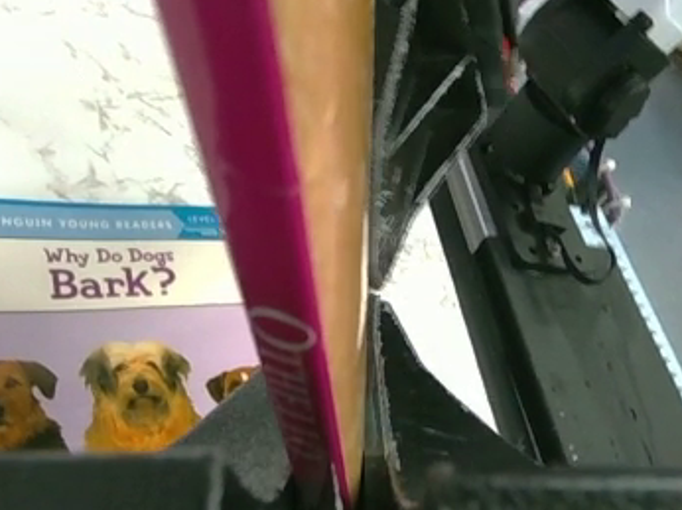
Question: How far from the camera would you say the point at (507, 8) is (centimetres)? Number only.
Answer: 23.7

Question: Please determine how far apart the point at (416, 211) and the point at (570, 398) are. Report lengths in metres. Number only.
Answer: 0.262

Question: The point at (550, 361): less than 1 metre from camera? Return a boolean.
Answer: True

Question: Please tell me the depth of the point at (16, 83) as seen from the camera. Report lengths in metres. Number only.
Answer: 0.425

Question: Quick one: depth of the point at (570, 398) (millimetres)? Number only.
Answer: 452

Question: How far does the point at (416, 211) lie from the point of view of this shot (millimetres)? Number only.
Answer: 236

